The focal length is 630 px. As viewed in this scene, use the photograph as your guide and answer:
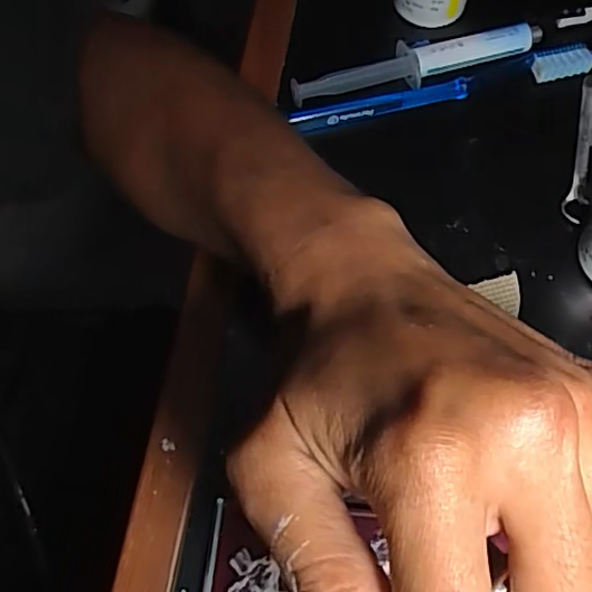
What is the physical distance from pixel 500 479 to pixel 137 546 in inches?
7.27

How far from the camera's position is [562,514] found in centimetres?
13.4

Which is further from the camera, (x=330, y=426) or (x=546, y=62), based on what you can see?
(x=546, y=62)

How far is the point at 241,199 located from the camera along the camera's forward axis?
0.221 metres

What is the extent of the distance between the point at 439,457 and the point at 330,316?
6.0cm

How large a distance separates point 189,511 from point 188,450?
0.082 ft

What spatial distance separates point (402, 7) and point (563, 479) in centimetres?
30.6

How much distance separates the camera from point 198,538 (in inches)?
10.69

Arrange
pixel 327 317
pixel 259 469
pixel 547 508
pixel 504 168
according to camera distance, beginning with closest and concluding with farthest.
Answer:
pixel 547 508, pixel 259 469, pixel 327 317, pixel 504 168

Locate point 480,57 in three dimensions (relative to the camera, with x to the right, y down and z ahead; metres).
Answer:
(0.105, -0.136, 0.343)

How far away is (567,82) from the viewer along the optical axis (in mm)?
347

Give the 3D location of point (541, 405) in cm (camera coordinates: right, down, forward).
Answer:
(5.3, 2.4, 13.5)

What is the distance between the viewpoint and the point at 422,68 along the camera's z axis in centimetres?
33.9

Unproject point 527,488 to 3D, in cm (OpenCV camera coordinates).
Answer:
(5.0, 4.1, 13.4)

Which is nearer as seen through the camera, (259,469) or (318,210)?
(259,469)

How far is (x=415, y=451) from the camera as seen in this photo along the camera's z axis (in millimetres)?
129

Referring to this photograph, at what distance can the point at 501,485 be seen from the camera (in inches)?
5.35

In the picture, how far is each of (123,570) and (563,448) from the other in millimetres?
200

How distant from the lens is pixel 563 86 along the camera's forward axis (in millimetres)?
347

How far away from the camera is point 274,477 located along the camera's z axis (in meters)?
0.153

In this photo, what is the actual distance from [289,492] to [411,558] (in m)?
0.034

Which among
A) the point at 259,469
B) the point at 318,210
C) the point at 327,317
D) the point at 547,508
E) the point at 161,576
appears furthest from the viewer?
the point at 161,576

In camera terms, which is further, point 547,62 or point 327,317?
point 547,62
